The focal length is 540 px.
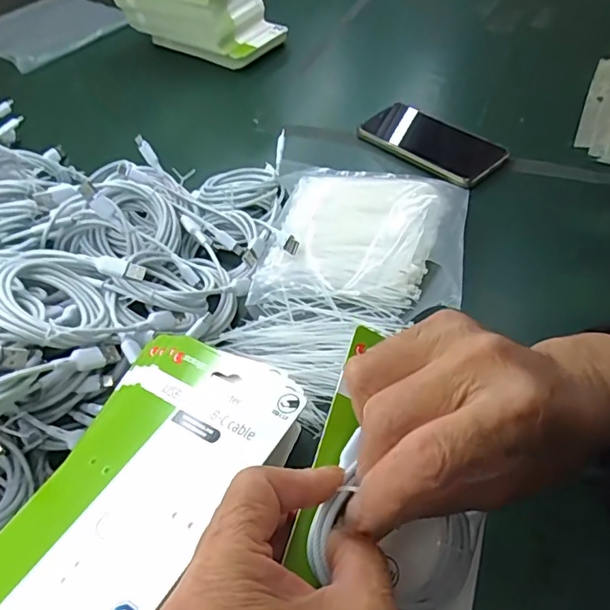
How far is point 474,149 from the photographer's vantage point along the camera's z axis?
59.2 cm

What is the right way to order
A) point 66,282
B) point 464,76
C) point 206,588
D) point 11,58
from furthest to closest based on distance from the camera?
point 11,58, point 464,76, point 66,282, point 206,588

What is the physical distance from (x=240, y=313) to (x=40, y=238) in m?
0.173

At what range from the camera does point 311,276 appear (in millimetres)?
459

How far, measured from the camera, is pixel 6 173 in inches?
19.62

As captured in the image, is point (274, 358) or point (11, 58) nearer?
point (274, 358)

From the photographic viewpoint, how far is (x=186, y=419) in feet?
1.051

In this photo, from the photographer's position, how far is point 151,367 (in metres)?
0.349

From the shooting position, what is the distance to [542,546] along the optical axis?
308 mm

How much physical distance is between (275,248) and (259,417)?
200 millimetres

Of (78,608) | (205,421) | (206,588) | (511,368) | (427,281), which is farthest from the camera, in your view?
(427,281)

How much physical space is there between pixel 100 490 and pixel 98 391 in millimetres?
91

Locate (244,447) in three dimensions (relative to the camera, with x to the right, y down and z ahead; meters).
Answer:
(-0.034, 0.082, 0.303)

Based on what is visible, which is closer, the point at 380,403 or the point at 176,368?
the point at 380,403

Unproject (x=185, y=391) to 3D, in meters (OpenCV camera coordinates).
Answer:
(-0.073, 0.055, 0.333)

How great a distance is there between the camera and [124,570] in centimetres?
26.4

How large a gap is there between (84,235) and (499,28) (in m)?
0.640

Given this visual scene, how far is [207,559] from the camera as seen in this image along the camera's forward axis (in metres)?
0.176

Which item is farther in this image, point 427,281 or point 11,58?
point 11,58

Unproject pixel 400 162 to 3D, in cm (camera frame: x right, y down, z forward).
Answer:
(10.4, -15.1, 58.6)

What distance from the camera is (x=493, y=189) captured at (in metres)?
0.540

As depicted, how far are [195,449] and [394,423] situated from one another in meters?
0.143

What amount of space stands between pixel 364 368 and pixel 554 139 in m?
0.470
